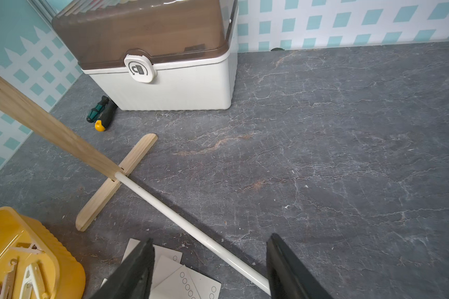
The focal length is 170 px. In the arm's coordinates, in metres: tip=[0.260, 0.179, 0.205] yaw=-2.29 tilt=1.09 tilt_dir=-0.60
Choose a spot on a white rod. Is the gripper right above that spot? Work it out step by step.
White rod: at (179, 221)
Where the gripper would land: (236, 270)
Offset right in the image ≈ -0.087 m
Offset up in the image ≈ 0.062 m
Image right, in the arm's axes = (cos(yaw), sin(yaw)) = (cos(-2.29), sin(-2.29)) = (-0.659, -0.752)
Image up, in the arm's axes = (-sin(yaw), cos(yaw)) = (0.752, -0.659)
Move = offset right * image right + offset up * image up = -0.087 * (-0.659, -0.752) + 0.062 * (0.752, -0.659) = (0.104, 0.025) m
Target = tip + move = (0.260, 0.179) + (0.104, 0.025) = (0.364, 0.204) m
Distance to move = sqrt(0.104^2 + 0.025^2) = 0.107 m
Lined up (within 0.02 m)? 0.107 >= 0.02, so no
